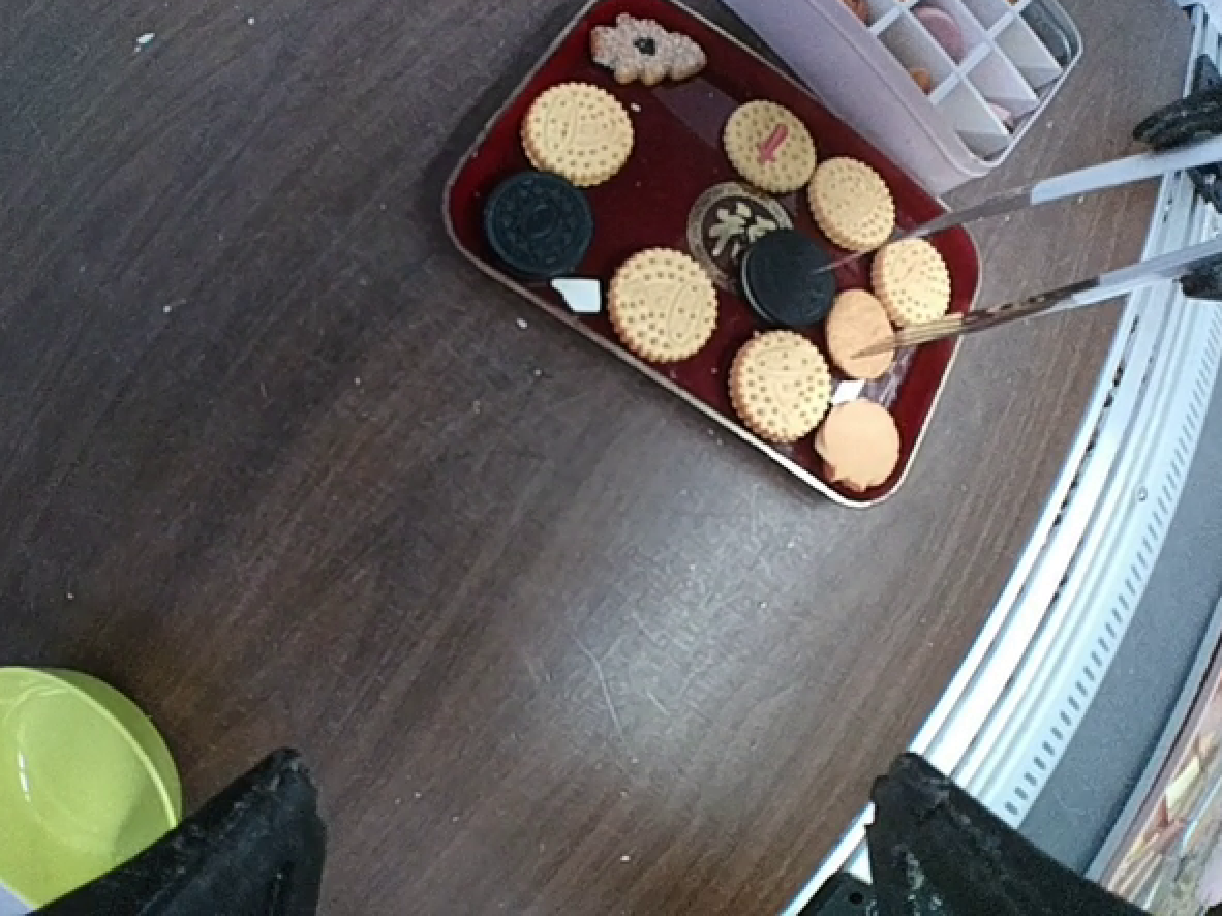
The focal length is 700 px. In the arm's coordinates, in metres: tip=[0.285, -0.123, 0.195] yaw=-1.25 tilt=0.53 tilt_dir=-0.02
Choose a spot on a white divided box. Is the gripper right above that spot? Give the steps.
White divided box: at (817, 58)
Spot straight below the gripper: (504, 602)
Offset right in the picture ~ 0.145 m
Offset up in the picture ~ 0.259 m
Picture right, in the arm's axes = (cos(yaw), sin(yaw)) = (cos(-1.25), sin(-1.25)) = (0.315, -0.949)
Picture up, in the arm's axes = (-sin(yaw), cos(yaw)) = (0.949, 0.315)
Move = offset right * picture right + offset up * picture up = 0.145 * (0.315, -0.949) + 0.259 * (0.949, 0.315) = (0.291, -0.056) m
Goal = tip + move = (0.285, -0.123) + (0.291, -0.056) = (0.576, -0.179) m
Distance to move = sqrt(0.291**2 + (-0.056)**2) = 0.296 m
Lined up (within 0.02 m)? 0.296 >= 0.02, so no
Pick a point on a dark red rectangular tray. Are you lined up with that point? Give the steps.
Dark red rectangular tray: at (677, 116)
Spot straight below the gripper: (504, 602)
Offset right in the picture ~ 0.073 m
Offset up in the picture ~ 0.219 m
Picture right, in the arm's axes = (cos(yaw), sin(yaw)) = (cos(-1.25), sin(-1.25)) = (0.315, -0.949)
Picture up, in the arm's axes = (-sin(yaw), cos(yaw)) = (0.949, 0.315)
Move = offset right * picture right + offset up * picture up = 0.073 * (0.315, -0.949) + 0.219 * (0.949, 0.315) = (0.231, 0.000) m
Goal = tip + move = (0.285, -0.123) + (0.231, 0.000) = (0.516, -0.123) m
Distance to move = sqrt(0.231**2 + 0.000**2) = 0.231 m
Lined up (within 0.02 m)? 0.231 >= 0.02, so no
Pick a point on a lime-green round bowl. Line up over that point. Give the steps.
Lime-green round bowl: at (44, 772)
Spot straight below the gripper: (504, 602)
Offset right in the picture ~ -0.209 m
Offset up in the picture ~ -0.083 m
Picture right, in the arm's axes = (cos(yaw), sin(yaw)) = (cos(-1.25), sin(-1.25)) = (0.315, -0.949)
Picture up, in the arm's axes = (-sin(yaw), cos(yaw)) = (0.949, 0.315)
Move = offset right * picture right + offset up * picture up = -0.209 * (0.315, -0.949) + (-0.083) * (0.949, 0.315) = (-0.145, 0.172) m
Goal = tip + move = (0.285, -0.123) + (-0.145, 0.172) = (0.140, 0.049) m
Distance to move = sqrt((-0.145)**2 + 0.172**2) = 0.225 m
Lined up before moving (within 0.02 m)? 0.225 >= 0.02, so no
